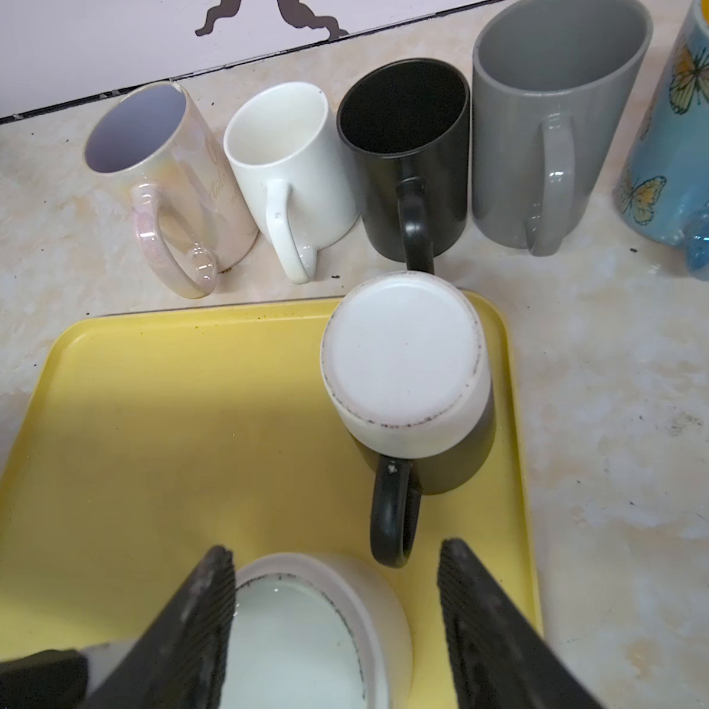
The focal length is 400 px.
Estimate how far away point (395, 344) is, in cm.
16.4
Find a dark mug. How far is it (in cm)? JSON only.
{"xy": [404, 109], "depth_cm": 27.3}
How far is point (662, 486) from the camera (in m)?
0.204
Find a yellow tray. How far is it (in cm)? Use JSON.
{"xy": [183, 446], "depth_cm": 29.0}
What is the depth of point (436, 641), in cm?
20.1
